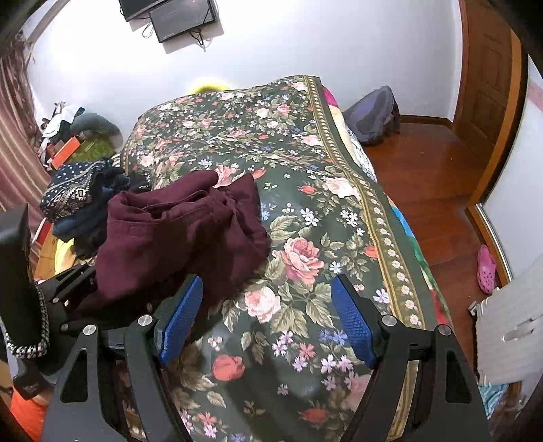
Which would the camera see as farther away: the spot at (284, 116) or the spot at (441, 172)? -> the spot at (441, 172)
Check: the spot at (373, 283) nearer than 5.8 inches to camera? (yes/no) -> no
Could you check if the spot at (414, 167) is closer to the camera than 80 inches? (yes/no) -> yes
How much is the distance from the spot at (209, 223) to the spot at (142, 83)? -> 60.0 inches
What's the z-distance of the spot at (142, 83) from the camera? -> 40.1 inches
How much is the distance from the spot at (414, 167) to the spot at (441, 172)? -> 8.0 inches
